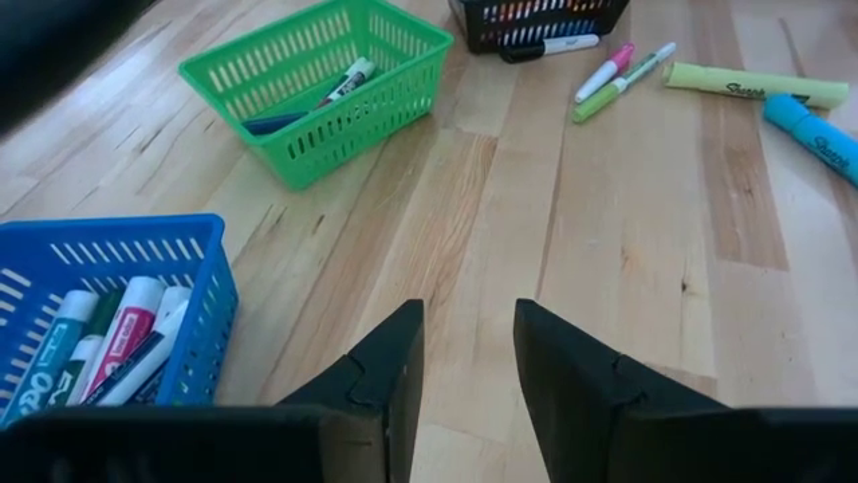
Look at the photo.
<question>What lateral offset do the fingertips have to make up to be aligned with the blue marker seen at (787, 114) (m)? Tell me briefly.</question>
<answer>0.234 m to the right, approximately.</answer>
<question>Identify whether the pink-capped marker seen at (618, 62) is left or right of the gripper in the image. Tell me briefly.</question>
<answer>Right, I think.</answer>
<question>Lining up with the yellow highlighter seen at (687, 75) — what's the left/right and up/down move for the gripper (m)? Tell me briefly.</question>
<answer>Translate 0.182 m to the right and 0.065 m up.</answer>
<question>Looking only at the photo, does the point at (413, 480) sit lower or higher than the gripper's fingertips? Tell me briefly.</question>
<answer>In the photo, the point at (413, 480) appears lower than the gripper's fingertips.</answer>
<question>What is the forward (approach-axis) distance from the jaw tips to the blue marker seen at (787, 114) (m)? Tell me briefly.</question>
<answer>Approximately 0.213 m.</answer>
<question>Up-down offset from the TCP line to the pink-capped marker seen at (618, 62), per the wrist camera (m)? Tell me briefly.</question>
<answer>That's 0.075 m up, gripper frame.</answer>
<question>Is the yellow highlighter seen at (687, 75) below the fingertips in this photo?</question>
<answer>No.</answer>
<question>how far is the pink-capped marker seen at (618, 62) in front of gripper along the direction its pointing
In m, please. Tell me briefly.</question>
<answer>Still 0.274 m.</answer>
